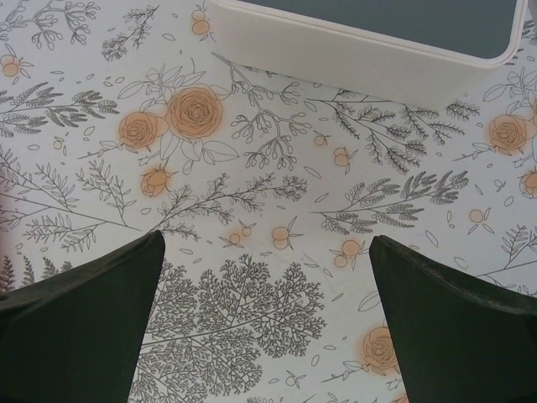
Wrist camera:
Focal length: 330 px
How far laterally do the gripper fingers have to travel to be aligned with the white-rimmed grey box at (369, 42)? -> In the left-right direction, the white-rimmed grey box is displaced from the claw by 5.7 centimetres right.
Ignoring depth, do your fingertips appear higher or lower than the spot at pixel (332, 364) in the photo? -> The fingertips are higher in the photo.
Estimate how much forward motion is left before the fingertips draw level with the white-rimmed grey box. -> The forward offset of the white-rimmed grey box from the gripper's fingertips along the gripper's pointing direction is 10.5 centimetres.
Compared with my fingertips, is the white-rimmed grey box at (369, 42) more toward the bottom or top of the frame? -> The white-rimmed grey box at (369, 42) is closer to the top edge than the fingertips.
